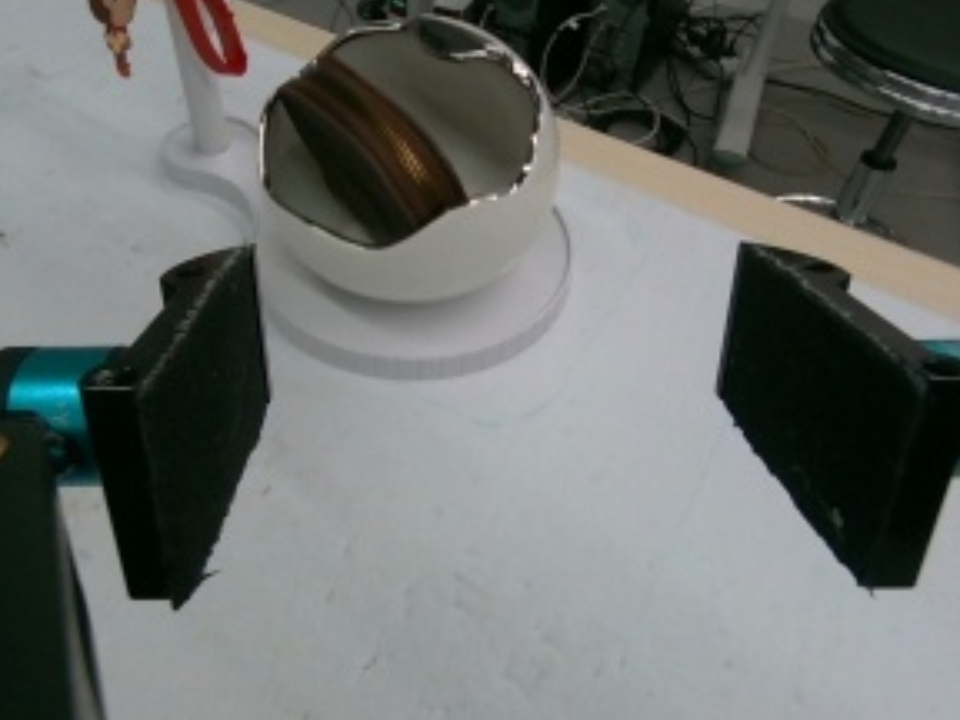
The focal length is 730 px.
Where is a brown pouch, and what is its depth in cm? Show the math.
Pixel: (391, 175)
Opposite edges: (326, 179), (409, 117)
Size in pixels = √((409 - 326)² + (179 - 117)²) = 104 px
Real size ≈ 4.3 cm
Distance from the camera = focal length · real size / size in pixels = 730 · 4.3 / 104 = 30.2 cm
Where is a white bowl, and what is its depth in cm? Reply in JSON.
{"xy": [468, 91], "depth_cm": 31.8}
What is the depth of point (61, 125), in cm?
46.0
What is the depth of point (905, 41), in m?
0.862
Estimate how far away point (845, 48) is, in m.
0.888
